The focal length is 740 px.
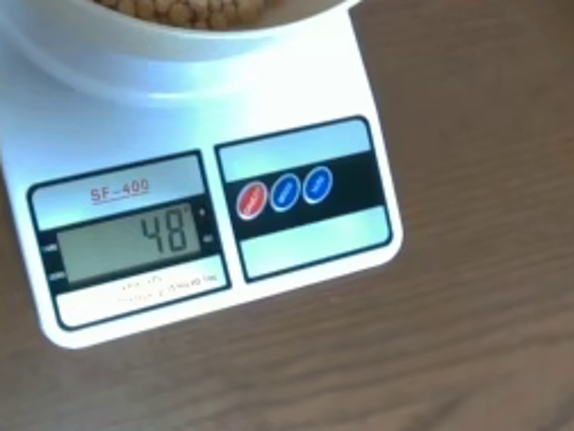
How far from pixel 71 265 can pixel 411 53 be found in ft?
0.607

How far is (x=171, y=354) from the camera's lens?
289mm

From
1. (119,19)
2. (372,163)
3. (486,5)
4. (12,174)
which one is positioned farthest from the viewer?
(486,5)

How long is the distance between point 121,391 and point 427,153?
17.1 centimetres

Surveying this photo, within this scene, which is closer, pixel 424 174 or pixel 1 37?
pixel 1 37

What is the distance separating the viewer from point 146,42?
0.699 ft

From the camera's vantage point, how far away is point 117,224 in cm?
27.2

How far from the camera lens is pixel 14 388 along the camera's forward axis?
0.875 feet

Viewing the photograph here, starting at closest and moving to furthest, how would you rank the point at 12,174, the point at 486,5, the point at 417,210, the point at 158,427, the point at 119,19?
the point at 119,19
the point at 12,174
the point at 158,427
the point at 417,210
the point at 486,5

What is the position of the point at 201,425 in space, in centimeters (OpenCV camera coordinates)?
(-3.4, 8.3, 28.8)

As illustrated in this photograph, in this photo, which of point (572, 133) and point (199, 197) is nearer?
point (199, 197)

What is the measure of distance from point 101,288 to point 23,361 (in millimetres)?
41

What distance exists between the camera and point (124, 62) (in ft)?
0.791

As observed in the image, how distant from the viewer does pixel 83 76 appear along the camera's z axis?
0.259m

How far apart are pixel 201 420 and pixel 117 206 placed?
91 mm

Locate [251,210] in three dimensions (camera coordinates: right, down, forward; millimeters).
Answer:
(-15, -2, 292)

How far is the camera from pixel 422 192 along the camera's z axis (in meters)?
0.340

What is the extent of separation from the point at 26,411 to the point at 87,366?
2.8 centimetres

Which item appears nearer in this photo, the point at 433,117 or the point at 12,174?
the point at 12,174

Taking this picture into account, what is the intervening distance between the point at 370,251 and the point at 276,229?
42mm

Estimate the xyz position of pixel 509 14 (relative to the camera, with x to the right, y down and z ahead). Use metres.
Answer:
(0.107, -0.097, 0.373)

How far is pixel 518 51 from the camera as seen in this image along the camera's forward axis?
37.1cm

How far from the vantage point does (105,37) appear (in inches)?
8.51
